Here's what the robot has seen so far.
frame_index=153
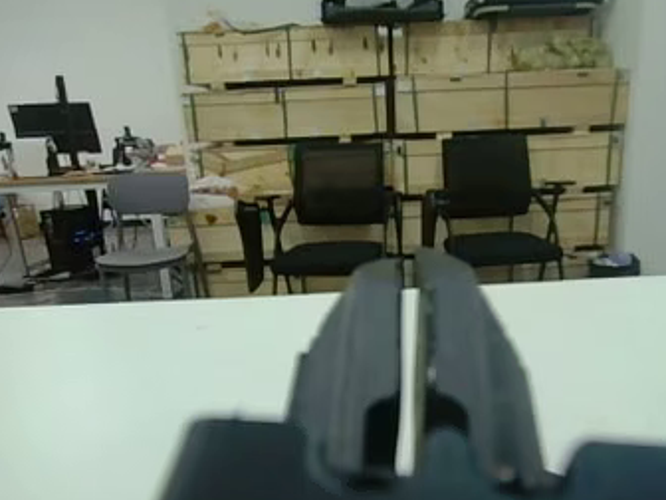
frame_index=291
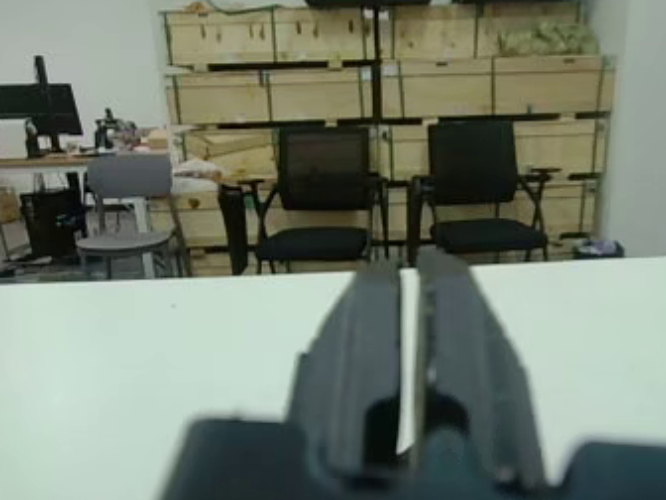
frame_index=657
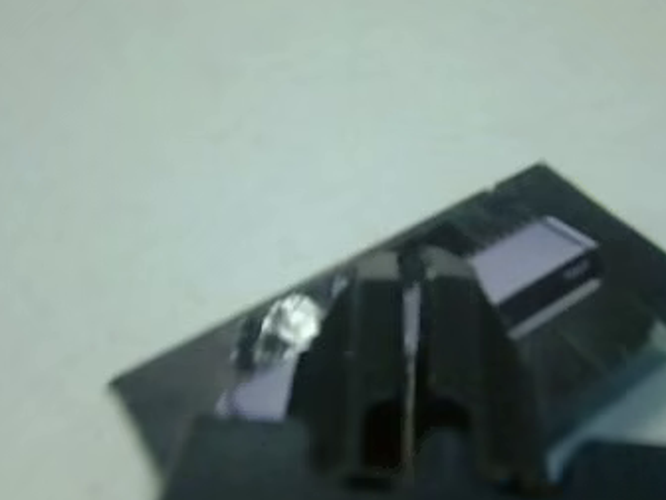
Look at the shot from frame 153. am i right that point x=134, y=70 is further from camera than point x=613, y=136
yep
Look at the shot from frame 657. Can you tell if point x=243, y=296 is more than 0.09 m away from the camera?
yep
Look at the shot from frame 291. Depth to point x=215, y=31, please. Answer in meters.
2.98 m
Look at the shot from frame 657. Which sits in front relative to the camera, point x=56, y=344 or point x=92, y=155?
point x=56, y=344
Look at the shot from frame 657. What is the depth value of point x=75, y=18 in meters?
0.28 m
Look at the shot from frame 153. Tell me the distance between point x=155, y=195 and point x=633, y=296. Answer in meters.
2.27 m
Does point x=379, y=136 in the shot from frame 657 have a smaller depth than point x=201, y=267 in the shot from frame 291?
yep
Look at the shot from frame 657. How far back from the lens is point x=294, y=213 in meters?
0.18 m
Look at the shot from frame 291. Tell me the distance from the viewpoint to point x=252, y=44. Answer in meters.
2.98 m
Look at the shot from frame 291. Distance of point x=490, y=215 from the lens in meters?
2.99 m
